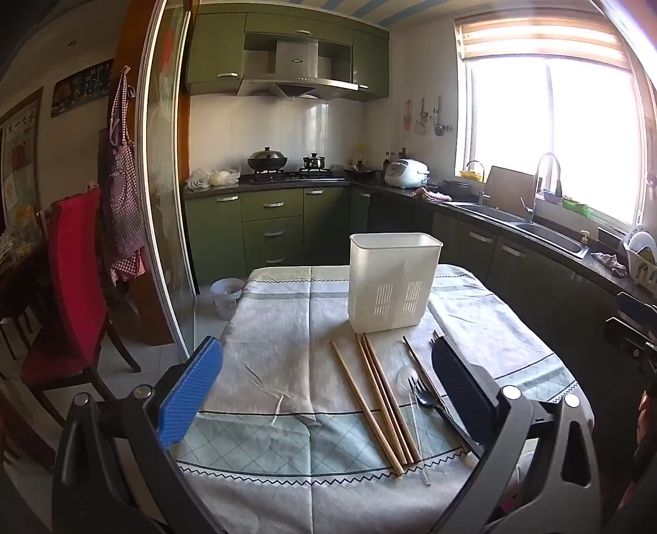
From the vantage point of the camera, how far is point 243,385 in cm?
30.5

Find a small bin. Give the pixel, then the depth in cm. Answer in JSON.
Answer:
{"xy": [227, 297], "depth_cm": 146.8}

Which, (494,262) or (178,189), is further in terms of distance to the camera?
(178,189)

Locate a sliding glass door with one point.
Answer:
(164, 206)

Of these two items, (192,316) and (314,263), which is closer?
(192,316)

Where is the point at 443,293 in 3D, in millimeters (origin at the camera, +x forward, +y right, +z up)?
(536, 268, -55)

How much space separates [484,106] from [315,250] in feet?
5.84

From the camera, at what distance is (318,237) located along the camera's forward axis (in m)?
2.02

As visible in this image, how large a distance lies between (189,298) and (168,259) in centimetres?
56.1

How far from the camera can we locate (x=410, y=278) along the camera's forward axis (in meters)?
0.38

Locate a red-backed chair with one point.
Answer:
(76,279)

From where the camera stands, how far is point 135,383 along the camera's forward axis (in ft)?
3.14

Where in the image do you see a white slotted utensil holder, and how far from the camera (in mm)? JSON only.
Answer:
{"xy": [392, 281], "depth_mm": 375}

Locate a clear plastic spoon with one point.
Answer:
(411, 394)

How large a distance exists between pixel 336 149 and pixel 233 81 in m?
1.22

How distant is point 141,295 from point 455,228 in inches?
65.77

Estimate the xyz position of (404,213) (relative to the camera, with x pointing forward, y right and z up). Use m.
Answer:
(1.426, 0.463, 0.331)

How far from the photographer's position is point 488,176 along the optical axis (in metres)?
1.33

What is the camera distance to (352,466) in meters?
0.21

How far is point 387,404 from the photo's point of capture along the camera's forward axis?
0.28 meters

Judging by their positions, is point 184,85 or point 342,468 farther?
point 184,85

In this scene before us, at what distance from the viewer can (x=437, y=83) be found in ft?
4.79
